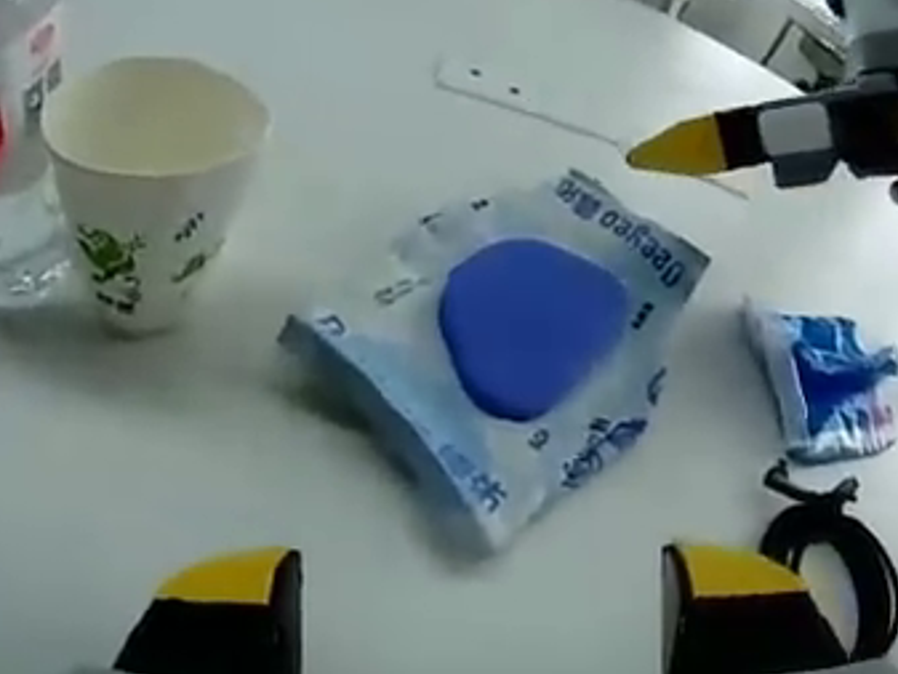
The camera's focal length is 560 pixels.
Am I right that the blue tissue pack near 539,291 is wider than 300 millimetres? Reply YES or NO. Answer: NO.
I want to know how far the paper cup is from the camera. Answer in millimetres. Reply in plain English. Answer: The paper cup lies at roughly 169 millimetres from the camera.
